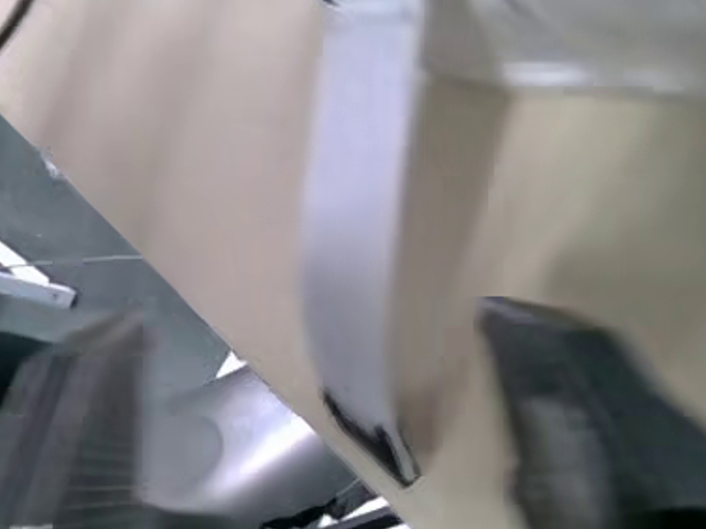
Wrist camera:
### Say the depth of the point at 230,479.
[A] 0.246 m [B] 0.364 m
[B] 0.364 m

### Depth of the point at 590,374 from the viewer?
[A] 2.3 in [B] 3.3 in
[B] 3.3 in

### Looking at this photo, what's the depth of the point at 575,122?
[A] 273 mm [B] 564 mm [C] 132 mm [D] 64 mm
[C] 132 mm

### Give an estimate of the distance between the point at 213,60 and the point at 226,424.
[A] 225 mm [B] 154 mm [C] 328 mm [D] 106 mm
[A] 225 mm

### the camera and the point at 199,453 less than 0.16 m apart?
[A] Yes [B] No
[B] No

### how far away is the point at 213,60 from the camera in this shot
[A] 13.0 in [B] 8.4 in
[B] 8.4 in

